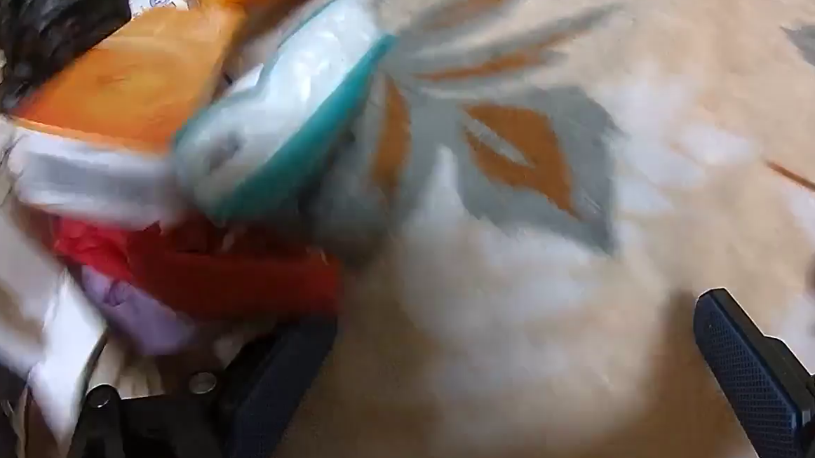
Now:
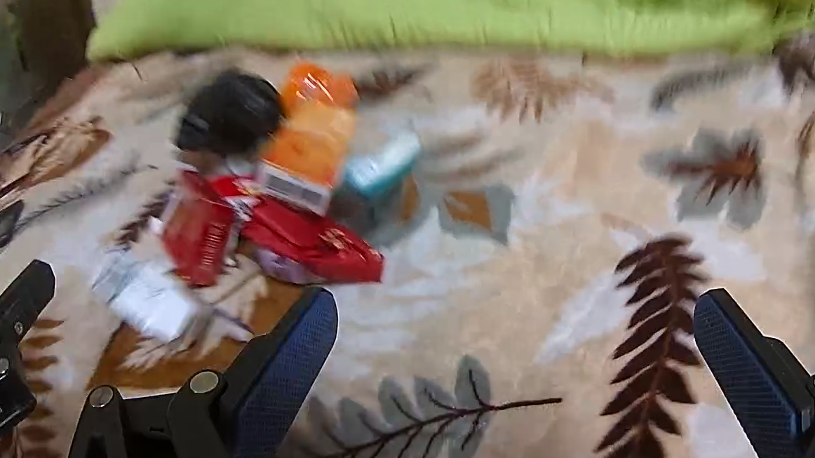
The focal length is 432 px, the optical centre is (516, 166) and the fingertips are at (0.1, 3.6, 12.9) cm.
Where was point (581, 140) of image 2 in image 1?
out of view
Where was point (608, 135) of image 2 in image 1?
out of view
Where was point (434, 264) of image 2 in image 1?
[462, 311]
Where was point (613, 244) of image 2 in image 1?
[797, 232]
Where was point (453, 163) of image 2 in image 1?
[475, 41]
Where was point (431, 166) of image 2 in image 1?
[431, 51]
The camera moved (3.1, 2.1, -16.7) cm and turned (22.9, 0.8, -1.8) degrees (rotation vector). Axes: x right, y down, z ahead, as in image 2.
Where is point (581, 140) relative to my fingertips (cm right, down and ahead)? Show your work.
In image 1: out of view, so can't triangulate
Estimated depth ≈ 35.3 cm
Right of the camera = (x − centre x) × depth / focal length = (581 − 516) × 35.3 / 432 = 5.3 cm
Down from the camera = (y − centre y) × depth / focal length = (140 − 166) × 35.3 / 432 = -2.1 cm
From the fingertips = (right, down, depth) − fingertips = (5.3, -2.1, 35.3) − (0.1, 3.6, 12.9) = (5.2, -5.7, 22.4) cm
If I closed now, would that point be between the fingertips? no
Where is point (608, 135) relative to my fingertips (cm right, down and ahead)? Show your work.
In image 1: out of view, so can't triangulate
Estimated depth ≈ 37.6 cm
Right of the camera = (x − centre x) × depth / focal length = (608 − 516) × 37.6 / 432 = 8.0 cm
Down from the camera = (y − centre y) × depth / focal length = (135 − 166) × 37.6 / 432 = -2.7 cm
From the fingertips = (right, down, depth) − fingertips = (8.0, -2.7, 37.6) − (0.1, 3.6, 12.9) = (7.9, -6.3, 24.7) cm
If I closed now, would that point be between the fingertips? no
